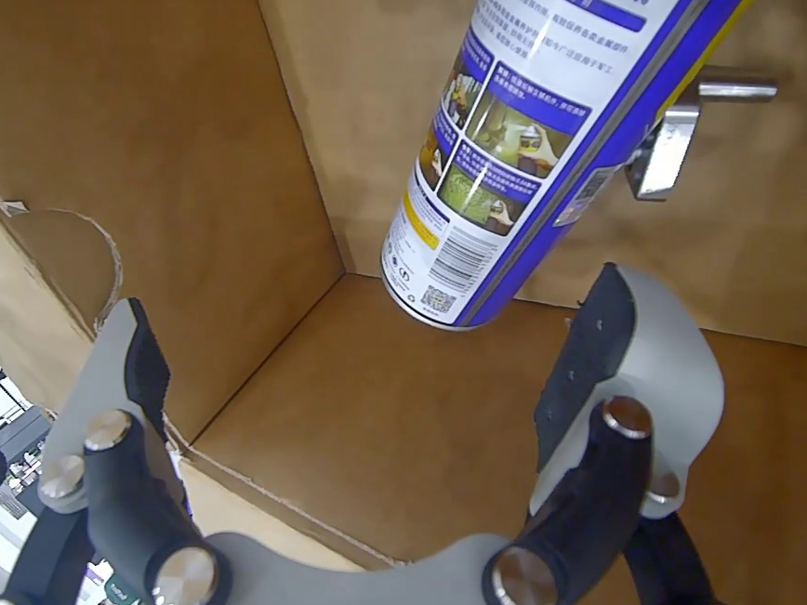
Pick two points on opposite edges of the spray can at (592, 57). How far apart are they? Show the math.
True size ~ 6.0 cm
Endpoints: (474, 12), (681, 92)
Size in the image = sqrt((681 - 474)**2 + (92 - 12)**2) = 222 px
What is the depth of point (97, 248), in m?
0.172
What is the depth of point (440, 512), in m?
0.164
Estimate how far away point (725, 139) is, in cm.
15.0
